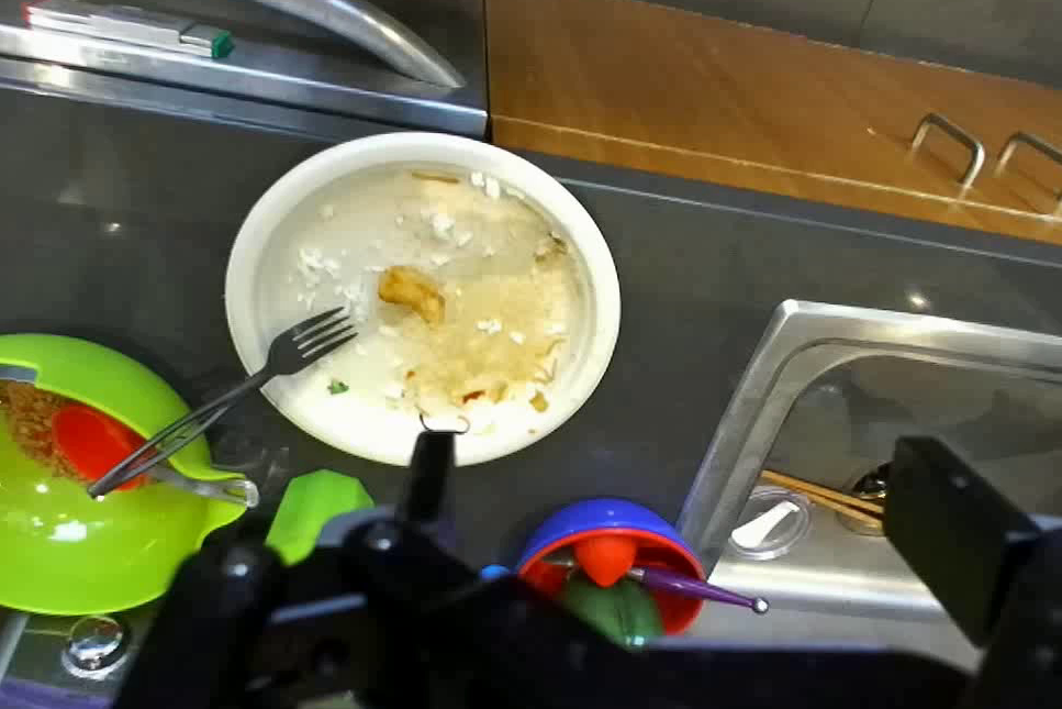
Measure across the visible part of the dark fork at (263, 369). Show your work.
Actual size ≈ 15.3 cm
Edge pixels: (108, 469), (349, 315)
Apparent size = sqrt((349 - 108)^2 + (469 - 315)^2) = 286 px
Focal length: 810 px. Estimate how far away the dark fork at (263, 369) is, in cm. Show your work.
Depth = focal length * actual size / apparent size = 810 * 15.3 / 286 = 43.3 cm
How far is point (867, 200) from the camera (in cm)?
59.6
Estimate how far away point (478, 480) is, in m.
0.571
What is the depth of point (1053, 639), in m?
0.089
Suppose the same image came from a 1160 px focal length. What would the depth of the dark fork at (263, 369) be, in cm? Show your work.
Depth = focal length * actual size / apparent size = 1160 * 15.3 / 286 = 62.1 cm
